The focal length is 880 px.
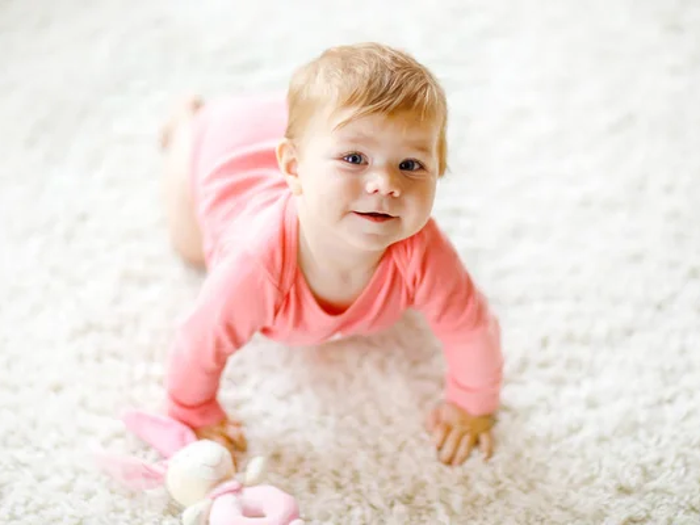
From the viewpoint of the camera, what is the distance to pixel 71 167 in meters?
1.45

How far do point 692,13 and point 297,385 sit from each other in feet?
3.60

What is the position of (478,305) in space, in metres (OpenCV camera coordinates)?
(0.16, 0.05, 1.09)

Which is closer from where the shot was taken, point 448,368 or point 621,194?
point 448,368

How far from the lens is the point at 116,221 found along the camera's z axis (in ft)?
4.54

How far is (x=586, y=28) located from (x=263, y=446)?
3.42 ft

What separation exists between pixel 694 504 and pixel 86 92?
1.16 meters

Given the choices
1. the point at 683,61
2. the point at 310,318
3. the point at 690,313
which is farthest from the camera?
the point at 683,61

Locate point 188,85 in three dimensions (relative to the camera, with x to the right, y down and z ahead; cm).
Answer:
(-29, -32, 158)

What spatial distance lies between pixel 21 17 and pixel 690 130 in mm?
1226

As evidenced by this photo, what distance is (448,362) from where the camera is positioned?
1.16m

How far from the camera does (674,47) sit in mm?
1659

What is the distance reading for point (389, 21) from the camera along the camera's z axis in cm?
170

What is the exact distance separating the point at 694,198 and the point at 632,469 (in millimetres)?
505

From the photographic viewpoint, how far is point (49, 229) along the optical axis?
4.49ft

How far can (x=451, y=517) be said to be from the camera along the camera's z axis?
1.10m

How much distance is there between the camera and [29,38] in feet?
5.30

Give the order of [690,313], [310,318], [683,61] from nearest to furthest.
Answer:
[310,318] < [690,313] < [683,61]

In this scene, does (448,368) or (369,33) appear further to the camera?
(369,33)

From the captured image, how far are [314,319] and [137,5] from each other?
0.90m

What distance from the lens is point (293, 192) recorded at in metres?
0.99

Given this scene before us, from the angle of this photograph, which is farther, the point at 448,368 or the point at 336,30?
the point at 336,30

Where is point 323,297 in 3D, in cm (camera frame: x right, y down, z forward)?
(-3, 4, 108)
